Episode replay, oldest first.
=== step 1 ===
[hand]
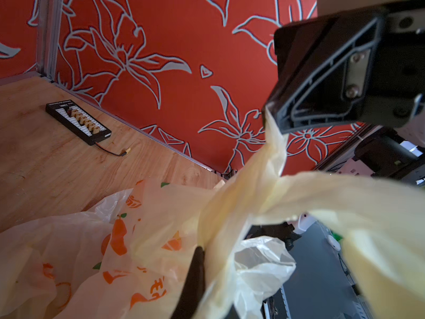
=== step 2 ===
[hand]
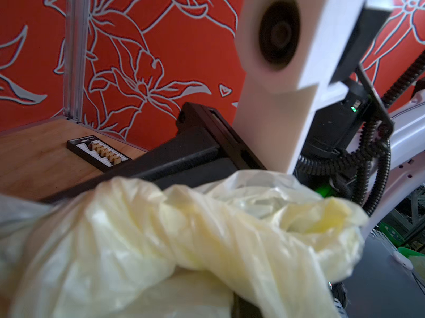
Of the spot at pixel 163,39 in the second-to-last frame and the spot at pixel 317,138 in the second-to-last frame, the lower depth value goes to the spot at pixel 163,39 in the second-to-last frame.
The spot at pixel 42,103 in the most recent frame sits 55.0 cm from the camera.
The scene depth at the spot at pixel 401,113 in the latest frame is 22.3 cm.
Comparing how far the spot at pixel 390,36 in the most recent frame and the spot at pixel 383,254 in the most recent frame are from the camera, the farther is the spot at pixel 383,254 in the most recent frame.
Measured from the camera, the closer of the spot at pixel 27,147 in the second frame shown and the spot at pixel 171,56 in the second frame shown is the spot at pixel 27,147 in the second frame shown.
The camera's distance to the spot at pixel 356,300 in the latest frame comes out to 40.1 cm.
